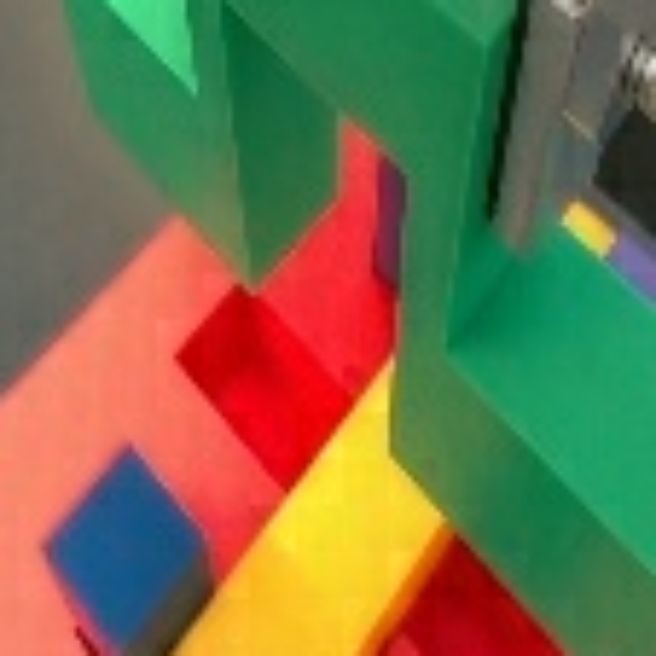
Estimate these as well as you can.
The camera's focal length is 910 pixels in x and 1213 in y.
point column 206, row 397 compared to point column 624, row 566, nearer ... point column 624, row 566
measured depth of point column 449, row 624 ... 313 mm
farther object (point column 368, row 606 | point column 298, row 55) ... point column 368, row 606
